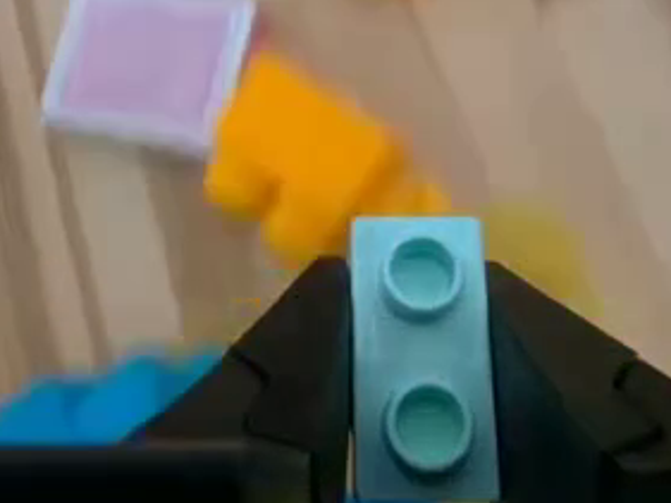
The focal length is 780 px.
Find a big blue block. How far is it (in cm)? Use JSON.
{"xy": [423, 401], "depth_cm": 8.8}
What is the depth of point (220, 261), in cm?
31.5
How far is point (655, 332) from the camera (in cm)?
25.8
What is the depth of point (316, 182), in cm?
27.5
